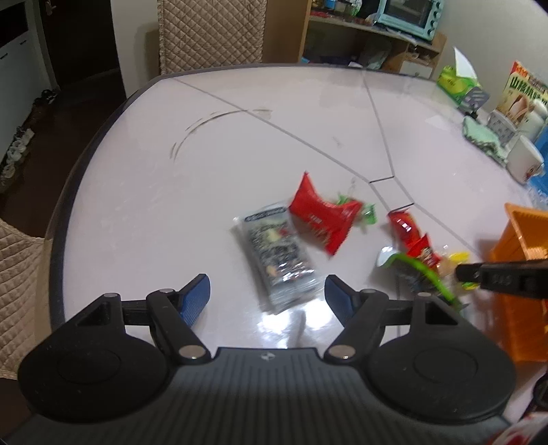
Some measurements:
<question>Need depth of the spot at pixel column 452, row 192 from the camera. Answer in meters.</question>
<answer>0.298 meters.</answer>
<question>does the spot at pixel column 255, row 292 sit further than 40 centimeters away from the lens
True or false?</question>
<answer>false</answer>
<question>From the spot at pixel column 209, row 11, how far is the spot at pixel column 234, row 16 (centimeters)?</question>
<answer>My estimate is 10.2 centimeters.</answer>
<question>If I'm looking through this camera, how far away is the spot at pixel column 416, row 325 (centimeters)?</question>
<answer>I'd say 6.6 centimeters.</answer>
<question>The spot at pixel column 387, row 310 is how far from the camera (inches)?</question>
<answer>It's roughly 3.3 inches from the lens.</answer>
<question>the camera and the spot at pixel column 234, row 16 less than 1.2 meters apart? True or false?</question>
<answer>true</answer>
